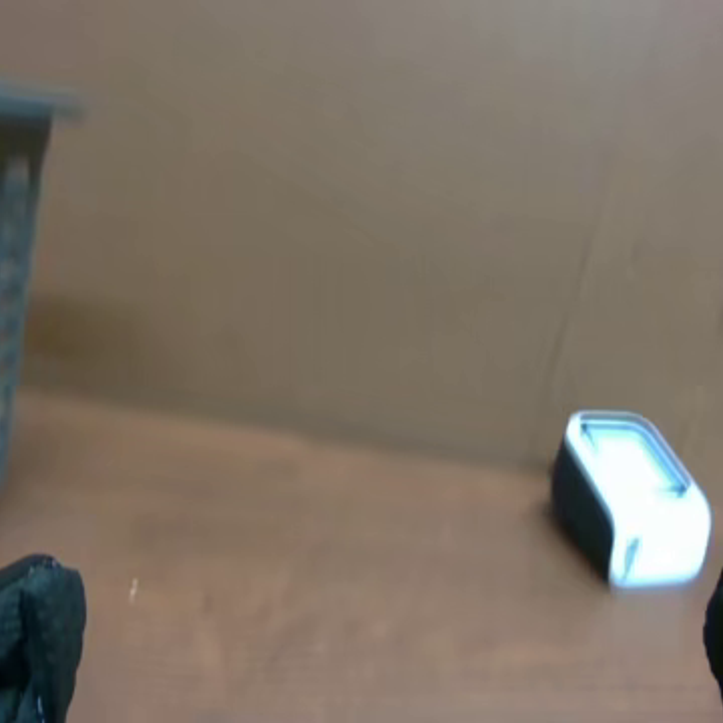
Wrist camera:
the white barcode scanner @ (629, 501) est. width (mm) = 106
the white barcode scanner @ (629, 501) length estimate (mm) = 149
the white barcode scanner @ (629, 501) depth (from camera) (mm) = 487
